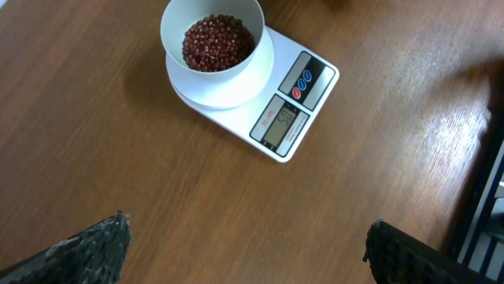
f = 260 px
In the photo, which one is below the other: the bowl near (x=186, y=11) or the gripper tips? The gripper tips
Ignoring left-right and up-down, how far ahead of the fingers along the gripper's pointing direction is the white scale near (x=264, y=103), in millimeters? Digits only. 255
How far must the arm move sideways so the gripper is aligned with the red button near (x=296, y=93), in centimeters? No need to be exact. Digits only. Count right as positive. 6
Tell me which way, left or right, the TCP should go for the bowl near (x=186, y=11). left
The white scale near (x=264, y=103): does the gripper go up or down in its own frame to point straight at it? down
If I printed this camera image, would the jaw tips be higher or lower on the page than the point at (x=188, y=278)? Higher
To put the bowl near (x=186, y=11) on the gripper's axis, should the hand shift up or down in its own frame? up
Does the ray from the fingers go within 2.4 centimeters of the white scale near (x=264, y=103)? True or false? False
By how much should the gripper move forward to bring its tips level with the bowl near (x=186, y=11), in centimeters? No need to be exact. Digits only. 29
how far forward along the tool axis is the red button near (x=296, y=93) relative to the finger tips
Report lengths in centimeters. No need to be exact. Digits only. 27
